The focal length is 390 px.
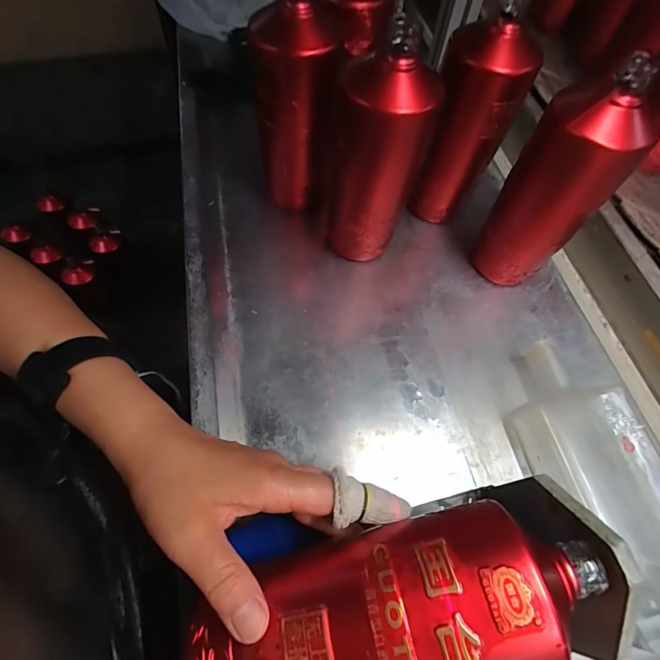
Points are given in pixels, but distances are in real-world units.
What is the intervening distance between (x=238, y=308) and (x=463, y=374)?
0.242m

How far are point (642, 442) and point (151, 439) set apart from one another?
37.4 cm

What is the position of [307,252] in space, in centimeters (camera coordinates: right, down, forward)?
(-2.7, -9.2, 45.5)

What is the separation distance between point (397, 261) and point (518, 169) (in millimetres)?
153

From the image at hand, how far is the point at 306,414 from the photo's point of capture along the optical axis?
352 millimetres

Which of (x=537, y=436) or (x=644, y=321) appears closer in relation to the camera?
(x=537, y=436)

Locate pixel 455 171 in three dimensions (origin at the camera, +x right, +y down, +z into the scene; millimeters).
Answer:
(138, -175, 426)

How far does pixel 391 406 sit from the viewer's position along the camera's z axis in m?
0.367

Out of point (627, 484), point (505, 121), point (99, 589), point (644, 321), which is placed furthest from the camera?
point (644, 321)

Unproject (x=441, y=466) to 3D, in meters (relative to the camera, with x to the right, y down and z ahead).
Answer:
(0.100, 0.122, 0.347)

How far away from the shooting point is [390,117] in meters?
0.295

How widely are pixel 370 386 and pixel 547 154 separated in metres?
0.262

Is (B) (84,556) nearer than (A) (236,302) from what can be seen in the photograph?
Yes

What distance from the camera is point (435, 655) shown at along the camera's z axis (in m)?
0.175

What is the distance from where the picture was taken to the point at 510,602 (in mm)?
177

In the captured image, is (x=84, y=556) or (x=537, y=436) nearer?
(x=84, y=556)

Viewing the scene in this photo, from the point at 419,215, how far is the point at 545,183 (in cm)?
15.2

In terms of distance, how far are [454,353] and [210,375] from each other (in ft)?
0.806

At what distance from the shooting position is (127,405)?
241 mm

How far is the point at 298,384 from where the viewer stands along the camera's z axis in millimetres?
368

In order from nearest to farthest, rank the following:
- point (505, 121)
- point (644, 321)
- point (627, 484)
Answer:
point (627, 484), point (505, 121), point (644, 321)

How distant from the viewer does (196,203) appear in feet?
1.555

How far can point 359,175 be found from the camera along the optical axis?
36.3 centimetres
